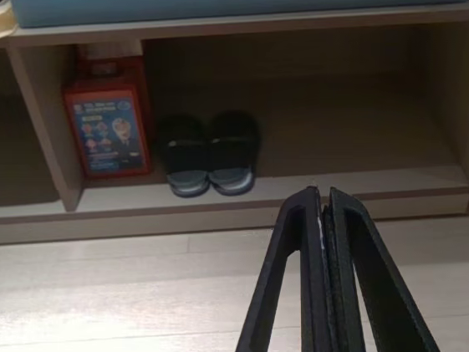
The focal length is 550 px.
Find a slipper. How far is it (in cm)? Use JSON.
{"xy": [181, 138], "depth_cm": 115.9}
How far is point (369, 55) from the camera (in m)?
1.392
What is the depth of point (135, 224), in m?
1.079
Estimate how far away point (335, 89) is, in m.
1.371
